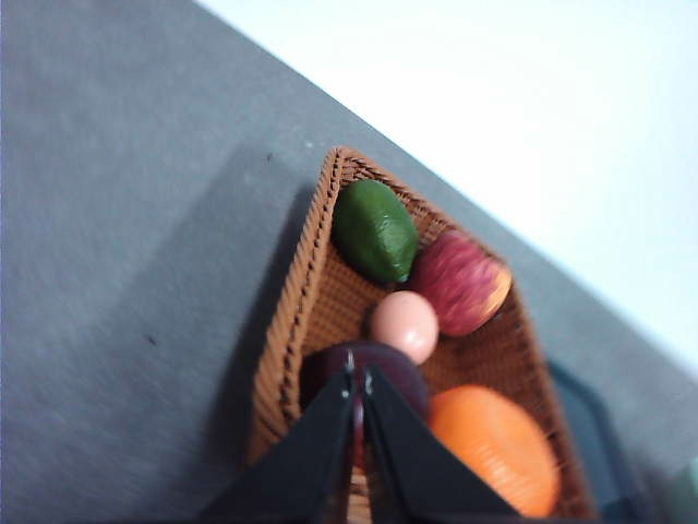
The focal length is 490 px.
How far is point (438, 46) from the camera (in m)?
0.659
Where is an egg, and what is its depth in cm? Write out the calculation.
Location: (402, 325)
Edges: (377, 306), (437, 340)
Span in pixels = √((437 - 377)² + (340 - 306)²) = 69 px
Physical span ≈ 4.3 cm
Depth = focal length · physical span / span in pixels = 490 · 4.3 / 69 = 30.5 cm
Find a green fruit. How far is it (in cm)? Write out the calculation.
Location: (374, 228)
Edges: (345, 259), (405, 207)
Span in pixels = √((405 - 345)² + (259 - 207)²) = 79 px
Physical span ≈ 6.0 cm
Depth = focal length · physical span / span in pixels = 490 · 6.0 / 79 = 37.2 cm
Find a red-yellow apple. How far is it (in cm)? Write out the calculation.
Location: (465, 282)
Edges: (417, 258), (494, 314)
Span in pixels = √((494 - 417)² + (314 - 258)²) = 95 px
Physical span ≈ 7.0 cm
Depth = focal length · physical span / span in pixels = 490 · 7.0 / 95 = 36.1 cm
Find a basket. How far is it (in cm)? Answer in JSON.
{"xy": [310, 250], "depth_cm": 25.6}
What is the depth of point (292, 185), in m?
0.439
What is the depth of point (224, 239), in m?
0.327
